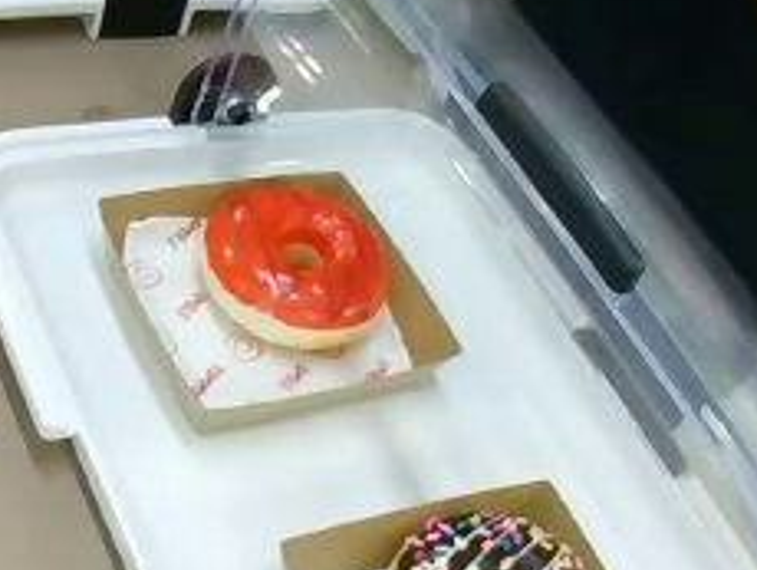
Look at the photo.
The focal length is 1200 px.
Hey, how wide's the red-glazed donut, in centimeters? 8.9
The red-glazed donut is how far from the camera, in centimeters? 56.6
